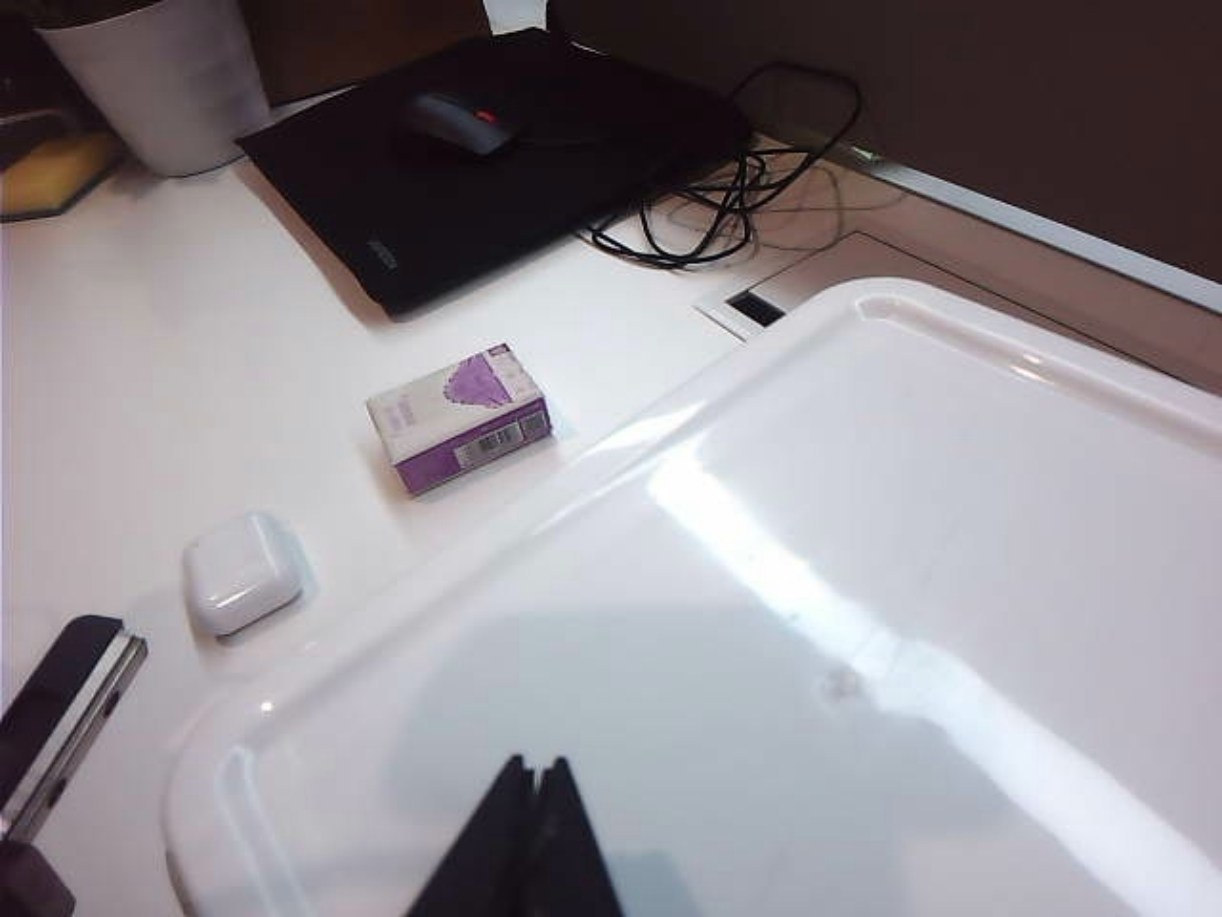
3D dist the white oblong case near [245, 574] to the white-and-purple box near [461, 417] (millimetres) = 112
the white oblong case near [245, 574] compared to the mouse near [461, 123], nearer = white oblong case
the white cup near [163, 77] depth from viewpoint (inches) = 28
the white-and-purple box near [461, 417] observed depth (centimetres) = 40
